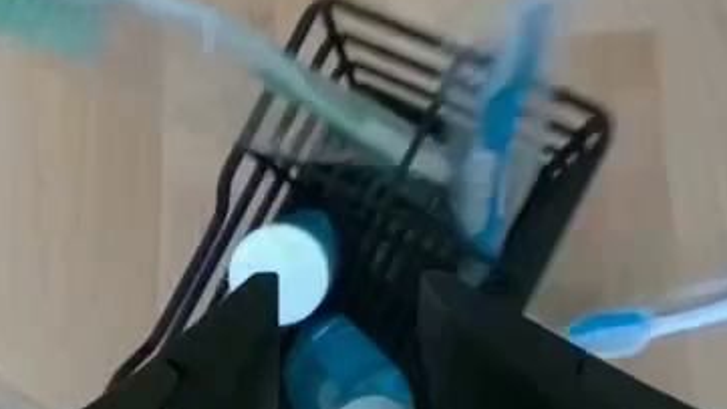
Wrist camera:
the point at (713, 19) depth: 243 mm
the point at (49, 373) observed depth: 249 mm
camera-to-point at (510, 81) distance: 246 mm
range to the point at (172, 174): 255 mm
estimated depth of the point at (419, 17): 253 mm
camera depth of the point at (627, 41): 245 mm
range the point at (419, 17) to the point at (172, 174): 115 mm
